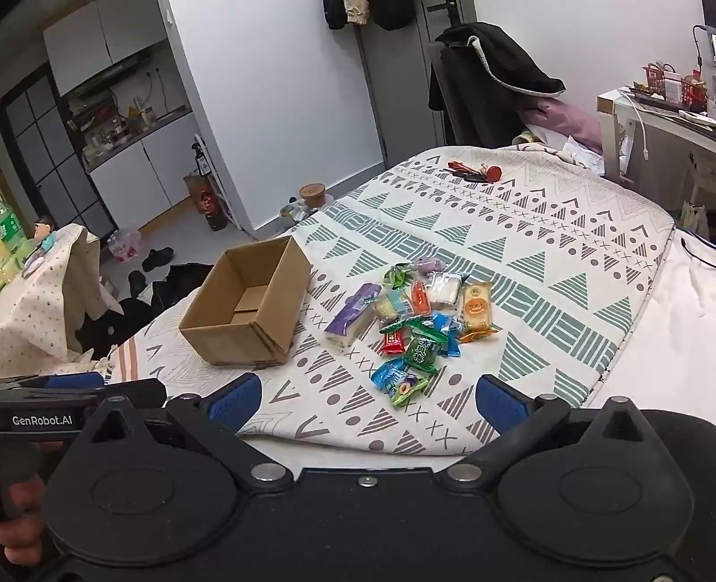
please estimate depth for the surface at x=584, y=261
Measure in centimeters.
48.1 centimeters
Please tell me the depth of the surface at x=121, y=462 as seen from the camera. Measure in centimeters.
4.8 centimeters
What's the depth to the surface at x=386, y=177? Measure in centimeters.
86.7 centimeters
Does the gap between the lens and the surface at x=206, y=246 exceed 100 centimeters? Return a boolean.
True
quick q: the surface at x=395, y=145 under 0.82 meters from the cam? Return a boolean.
False
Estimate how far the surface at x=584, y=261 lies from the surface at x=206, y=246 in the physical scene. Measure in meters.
1.923 meters
